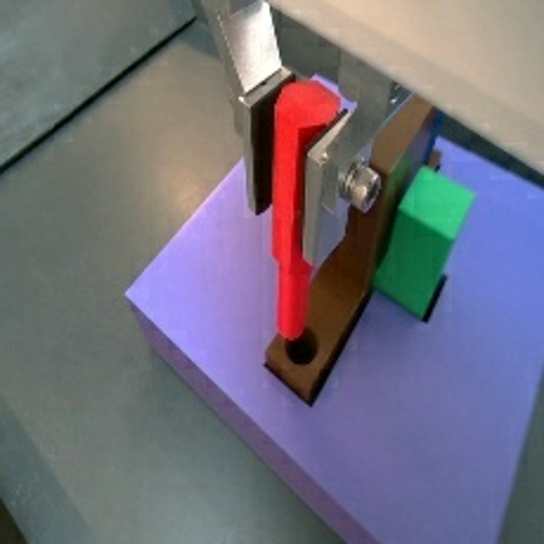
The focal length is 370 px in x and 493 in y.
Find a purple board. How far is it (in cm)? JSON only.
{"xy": [410, 448], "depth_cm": 19.3}
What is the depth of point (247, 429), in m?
0.22
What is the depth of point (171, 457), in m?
0.25
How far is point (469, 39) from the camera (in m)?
0.06
